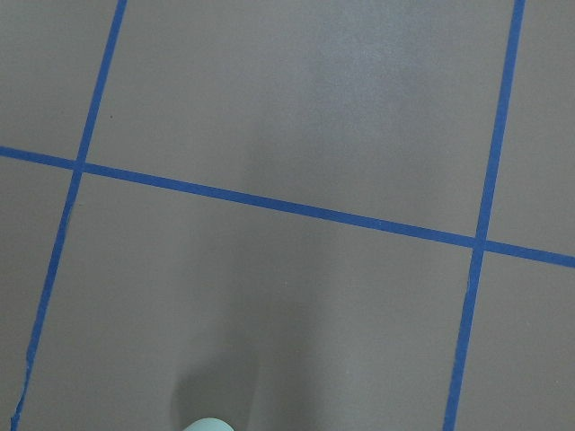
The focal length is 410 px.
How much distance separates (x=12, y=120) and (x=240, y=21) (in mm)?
266

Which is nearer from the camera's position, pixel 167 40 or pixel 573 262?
pixel 573 262

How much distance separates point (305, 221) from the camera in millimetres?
408

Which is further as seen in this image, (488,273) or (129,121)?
(129,121)

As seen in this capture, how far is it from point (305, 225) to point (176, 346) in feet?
0.565

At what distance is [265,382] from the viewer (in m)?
0.395

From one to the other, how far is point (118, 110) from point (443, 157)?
335 mm

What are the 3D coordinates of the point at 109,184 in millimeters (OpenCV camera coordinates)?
(-184, -30, 427)

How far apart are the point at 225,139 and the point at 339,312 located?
0.206m

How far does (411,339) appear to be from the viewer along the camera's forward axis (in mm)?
389

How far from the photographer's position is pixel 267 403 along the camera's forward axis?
0.393 metres

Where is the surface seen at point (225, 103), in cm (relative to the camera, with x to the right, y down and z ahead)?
(-6.4, -11.3, 42.6)

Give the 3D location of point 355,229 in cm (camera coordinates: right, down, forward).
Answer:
(6.6, 1.5, 40.4)

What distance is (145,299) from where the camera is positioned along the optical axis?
0.412m

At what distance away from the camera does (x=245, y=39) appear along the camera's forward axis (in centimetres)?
43.1

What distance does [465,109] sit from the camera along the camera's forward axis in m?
0.407

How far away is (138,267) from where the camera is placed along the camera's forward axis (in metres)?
0.416

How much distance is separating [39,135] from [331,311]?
355 mm

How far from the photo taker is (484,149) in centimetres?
40.2

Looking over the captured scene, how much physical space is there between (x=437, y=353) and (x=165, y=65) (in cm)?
39.5
